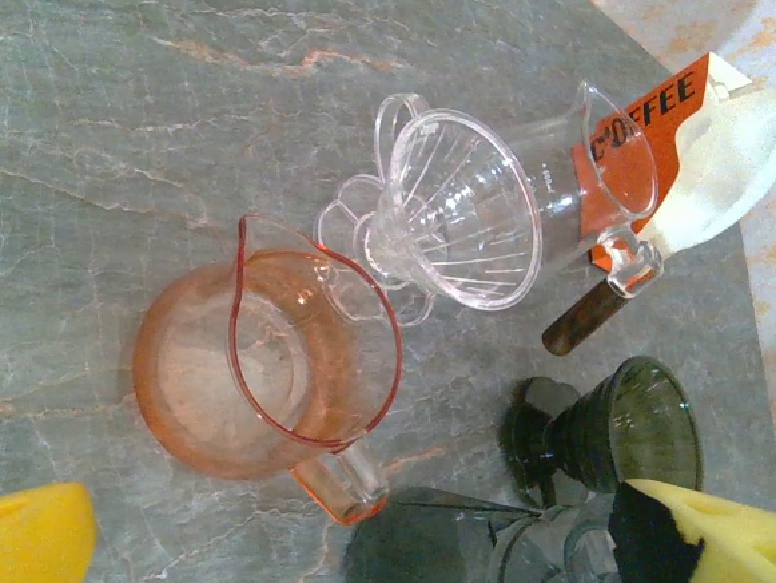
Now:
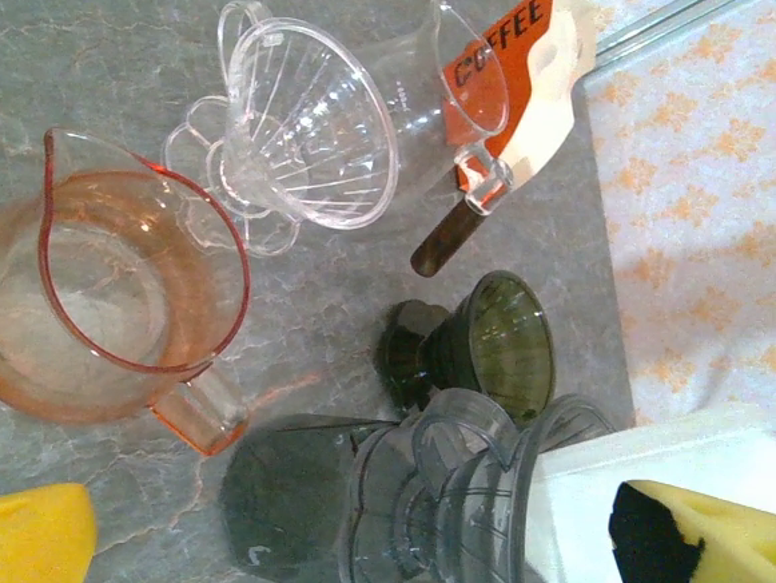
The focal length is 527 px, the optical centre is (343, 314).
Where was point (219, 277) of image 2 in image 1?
[362, 346]
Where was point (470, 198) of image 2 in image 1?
[613, 280]
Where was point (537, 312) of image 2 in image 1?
[682, 403]
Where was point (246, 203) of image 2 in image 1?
[385, 275]
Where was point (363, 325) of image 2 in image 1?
[489, 400]
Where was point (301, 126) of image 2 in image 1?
[445, 206]
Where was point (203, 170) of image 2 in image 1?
[349, 242]
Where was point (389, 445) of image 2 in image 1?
[528, 539]
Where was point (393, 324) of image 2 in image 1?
[520, 401]
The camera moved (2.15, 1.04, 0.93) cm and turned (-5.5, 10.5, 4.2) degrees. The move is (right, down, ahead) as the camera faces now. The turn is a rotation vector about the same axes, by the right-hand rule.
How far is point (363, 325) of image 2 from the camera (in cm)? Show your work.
In image 1: (489, 400)
Lens distortion: small
With the camera's turn undone = (489, 400) rotated by (5.5, -10.5, -4.2) degrees = (392, 340)
Disparity in x = 392 - 363 = 29 px
Pixels from centre = 392 - 343 = 49 px
Depth = (focal length × move right - pixels from centre × move ahead) / disparity = (527 × 2.15 - 49 × 0.93) / 29 = (1133.05 - 45.57) / 29 = 1087.48 / 29 = 37.5 cm
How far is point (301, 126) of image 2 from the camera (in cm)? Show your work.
In image 1: (445, 206)
Lens distortion: small
With the camera's turn undone = (445, 206) rotated by (5.5, -10.5, -4.2) degrees = (338, 151)
Disparity in x = 338 - 301 = 37 px
Pixels from centre = 338 - 343 = -5 px
Depth = (focal length × move right - pixels from centre × move ahead) / disparity = (527 × 2.15 - (-5) × 0.93) / 37 = (1133.05 - (-4.65)) / 37 = 1137.7 / 37 = 30.7 cm
